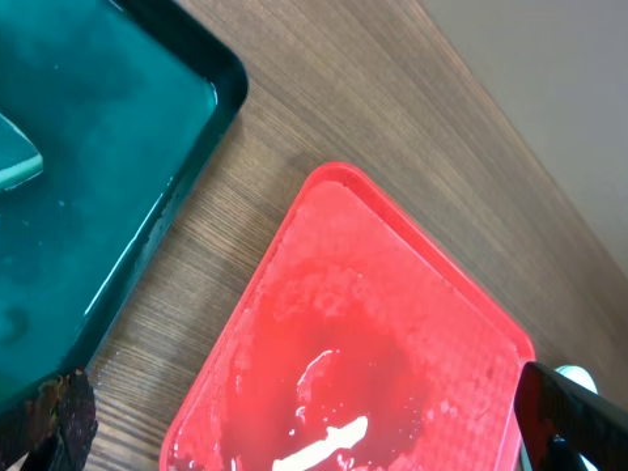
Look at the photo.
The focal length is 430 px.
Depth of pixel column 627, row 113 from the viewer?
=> Approx. 490 millimetres
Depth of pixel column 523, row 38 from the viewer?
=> Approx. 466 millimetres
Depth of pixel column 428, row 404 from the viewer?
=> Approx. 435 millimetres
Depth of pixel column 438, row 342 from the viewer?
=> Approx. 451 millimetres
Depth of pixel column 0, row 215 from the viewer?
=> Approx. 241 millimetres
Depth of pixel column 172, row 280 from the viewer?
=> Approx. 297 millimetres
